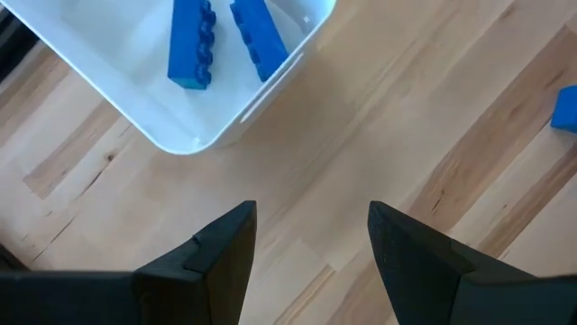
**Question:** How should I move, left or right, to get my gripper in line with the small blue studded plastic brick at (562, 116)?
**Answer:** To line up with the small blue studded plastic brick at (562, 116), the gripper must shift right.

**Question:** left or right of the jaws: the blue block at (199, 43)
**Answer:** The blue block at (199, 43) is positioned to the gripper's left.

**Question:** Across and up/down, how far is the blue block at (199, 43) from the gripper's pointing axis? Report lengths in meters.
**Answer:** Aligning the claw with the blue block at (199, 43) in the gripper's frame takes 0.076m left and 0.066m up.

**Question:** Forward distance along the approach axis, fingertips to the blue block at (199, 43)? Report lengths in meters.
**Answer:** Counting only the direction the gripper points, the blue block at (199, 43) is ahead of the jaw tips by 0.131m.

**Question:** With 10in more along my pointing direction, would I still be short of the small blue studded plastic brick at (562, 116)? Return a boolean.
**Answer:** false

